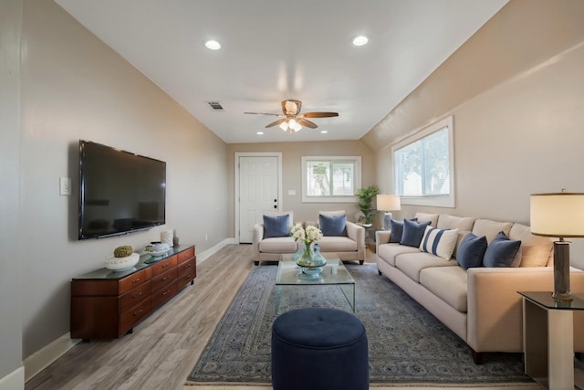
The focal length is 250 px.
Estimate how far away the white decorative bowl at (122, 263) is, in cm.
219.0
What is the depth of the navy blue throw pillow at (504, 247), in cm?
195.2
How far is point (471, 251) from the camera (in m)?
2.249
